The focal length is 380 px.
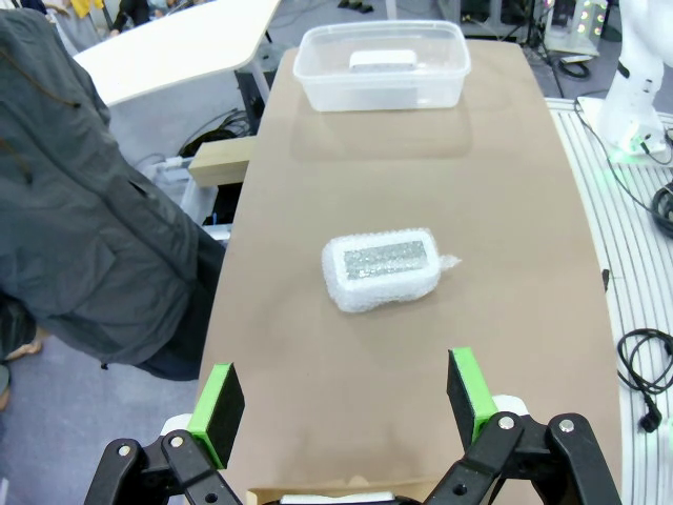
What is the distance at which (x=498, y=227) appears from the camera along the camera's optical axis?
55.5cm

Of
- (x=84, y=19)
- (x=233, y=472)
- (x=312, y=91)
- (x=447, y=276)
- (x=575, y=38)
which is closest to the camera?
(x=233, y=472)

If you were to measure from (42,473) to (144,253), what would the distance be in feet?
6.12

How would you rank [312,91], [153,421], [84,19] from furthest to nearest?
[84,19]
[153,421]
[312,91]

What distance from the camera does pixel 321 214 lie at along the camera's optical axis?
2.017ft

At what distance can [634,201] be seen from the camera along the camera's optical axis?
0.68m

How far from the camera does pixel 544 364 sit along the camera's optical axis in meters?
0.45

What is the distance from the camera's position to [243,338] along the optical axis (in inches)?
20.98

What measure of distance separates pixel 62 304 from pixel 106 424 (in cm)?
139.0

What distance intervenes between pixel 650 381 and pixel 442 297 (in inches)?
18.04

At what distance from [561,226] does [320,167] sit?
16.57 inches

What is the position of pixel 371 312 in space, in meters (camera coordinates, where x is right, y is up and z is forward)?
(0.045, -0.075, 0.524)

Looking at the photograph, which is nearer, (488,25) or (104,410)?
(104,410)

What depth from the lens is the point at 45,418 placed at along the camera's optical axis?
59.19 inches

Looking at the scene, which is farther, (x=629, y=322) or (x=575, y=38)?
(x=575, y=38)

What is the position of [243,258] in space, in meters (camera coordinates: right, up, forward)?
(-0.153, 0.001, 0.598)

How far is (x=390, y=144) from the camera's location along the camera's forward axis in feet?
2.18

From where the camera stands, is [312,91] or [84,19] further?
[84,19]

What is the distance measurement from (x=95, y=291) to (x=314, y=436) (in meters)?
0.41

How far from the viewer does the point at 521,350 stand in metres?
0.46

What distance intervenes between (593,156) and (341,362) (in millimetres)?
761

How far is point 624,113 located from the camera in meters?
0.67

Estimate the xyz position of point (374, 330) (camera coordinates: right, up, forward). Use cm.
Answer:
(4.8, -9.8, 51.1)
